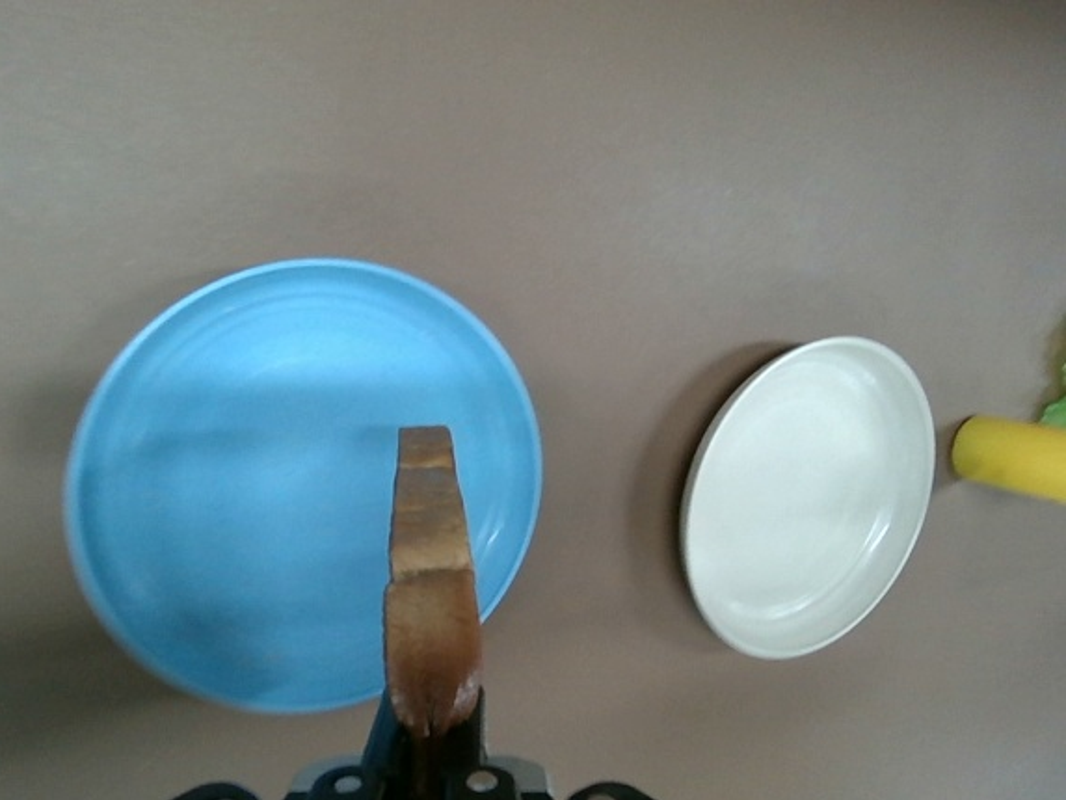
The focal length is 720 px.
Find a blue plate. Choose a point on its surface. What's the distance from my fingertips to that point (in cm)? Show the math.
Where the fingertips would meet: at (431, 727), depth: about 16.4 cm
Blue plate: at (233, 460), depth: about 30.6 cm
Ahead = object depth - fingertip depth = 30.6 - 16.4 = 14.2 cm
Right of the fingertips: about -9.3 cm
Down from the fingertips: about -6.0 cm
Total distance = sqrt(ahead^2 + right^2 + down^2) = sqrt(14.2^2 + (-9.3)^2 + (-6.0)^2) = 18.0 cm
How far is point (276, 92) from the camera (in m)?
0.29
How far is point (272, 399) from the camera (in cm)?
30.7
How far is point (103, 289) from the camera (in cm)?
27.9
